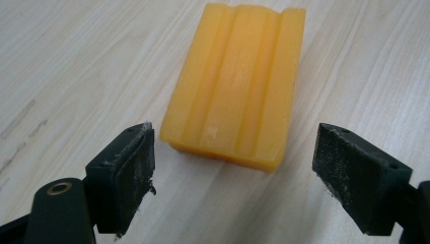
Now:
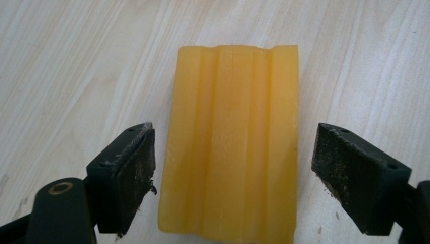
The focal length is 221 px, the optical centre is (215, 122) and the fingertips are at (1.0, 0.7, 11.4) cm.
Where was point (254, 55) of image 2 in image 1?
[266, 17]
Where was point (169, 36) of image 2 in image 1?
[198, 8]
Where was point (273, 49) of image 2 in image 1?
[283, 12]
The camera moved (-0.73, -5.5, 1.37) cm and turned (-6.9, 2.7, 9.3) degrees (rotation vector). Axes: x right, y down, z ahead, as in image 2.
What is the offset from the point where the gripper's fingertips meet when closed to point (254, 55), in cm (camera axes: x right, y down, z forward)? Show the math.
In image 1: (266, 17)
Lens distortion: small
With the camera's turn undone = (266, 17) rotated by (6.9, -2.7, -9.3) degrees = (237, -23)
Parallax in y = -23 - 55 = -78 px
Pixels from centre = -23 - 122 = -145 px
Depth = (focal length · move down - pixels from centre · move ahead) / parallax = (221 · (-5.5) - (-145) · 1.37) / (-78) = (-1215.5 - (-198.65)) / (-78) = -1016.85 / (-78) = 13.0 cm
Right of the camera = (x - centre x) · depth / focal length = (254 - 215) · 13.0 / 221 = 2.3 cm
Down from the camera = (y - centre y) · depth / focal length = (55 - 122) · 13.0 / 221 = -3.9 cm
Offset = (right, down, depth) - fingertips = (2.3, -3.9, 13.0) - (1.0, 0.7, 11.4) = (1.3, -4.6, 1.6) cm
Between the fingers? no
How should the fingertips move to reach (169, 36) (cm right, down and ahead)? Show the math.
In image 1: (198, 8)
Lens distortion: small
With the camera's turn undone = (198, 8) rotated by (6.9, -2.7, -9.3) degrees = (164, -23)
Parallax in y = -23 - 36 = -59 px
Pixels from centre = -23 - 122 = -145 px
Depth = (focal length · move down - pixels from centre · move ahead) / parallax = (221 · (-5.5) - (-145) · 1.37) / (-59) = (-1215.5 - (-198.65)) / (-59) = -1016.85 / (-59) = 17.2 cm
Right of the camera = (x - centre x) · depth / focal length = (169 - 215) · 17.2 / 221 = -3.6 cm
Down from the camera = (y - centre y) · depth / focal length = (36 - 122) · 17.2 / 221 = -6.7 cm
Offset = (right, down, depth) - fingertips = (-3.6, -6.7, 17.2) - (1.0, 0.7, 11.4) = (-4.6, -7.4, 5.8) cm
Between the fingers? no
